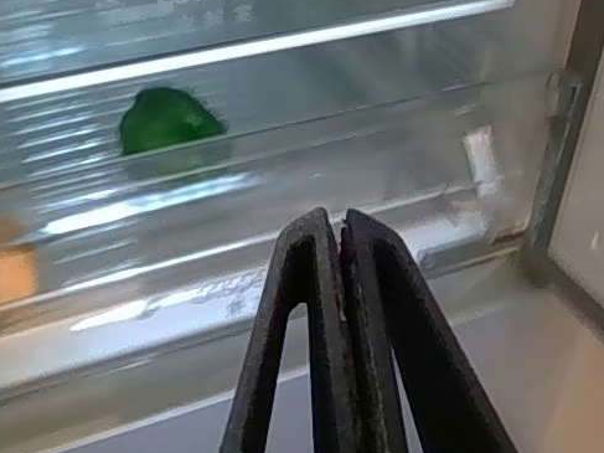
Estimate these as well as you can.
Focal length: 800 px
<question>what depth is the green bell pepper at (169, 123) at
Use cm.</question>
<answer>The depth is 61.4 cm.</answer>
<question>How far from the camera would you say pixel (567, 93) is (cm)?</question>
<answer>Somewhere near 56.8 cm.</answer>
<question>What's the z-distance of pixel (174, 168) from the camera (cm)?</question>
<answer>Approximately 64.1 cm.</answer>
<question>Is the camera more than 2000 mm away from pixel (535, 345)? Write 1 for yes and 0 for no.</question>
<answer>0</answer>
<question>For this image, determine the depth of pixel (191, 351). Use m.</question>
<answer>0.620 m or so.</answer>
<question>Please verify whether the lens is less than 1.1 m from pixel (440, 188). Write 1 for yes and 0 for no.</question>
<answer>1</answer>
